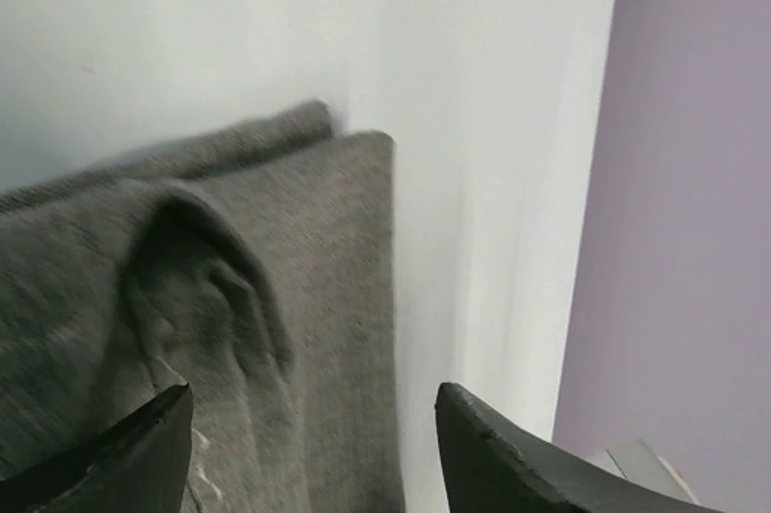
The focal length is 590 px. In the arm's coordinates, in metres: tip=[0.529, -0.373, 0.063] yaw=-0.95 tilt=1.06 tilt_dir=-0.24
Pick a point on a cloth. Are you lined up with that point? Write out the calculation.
Cloth: pixel (6, 323)
Going straight down, the gripper lands at: (221, 371)
Offset right in the picture ≈ -0.057 m
Offset up in the picture ≈ 0.027 m
Picture right, in the arm's axes = (cos(yaw), sin(yaw)) = (cos(-0.95), sin(-0.95)) = (0.582, -0.813)
Picture up, in the arm's axes = (-sin(yaw), cos(yaw)) = (0.813, 0.582)
Move = offset right * picture right + offset up * picture up = -0.057 * (0.582, -0.813) + 0.027 * (0.813, 0.582) = (-0.011, 0.062) m
Target = tip + move = (0.529, -0.373) + (-0.011, 0.062) = (0.518, -0.311) m
Distance to move = sqrt((-0.011)^2 + 0.062^2) = 0.063 m
Lined up (within 0.02 m)? 0.063 >= 0.02, so no
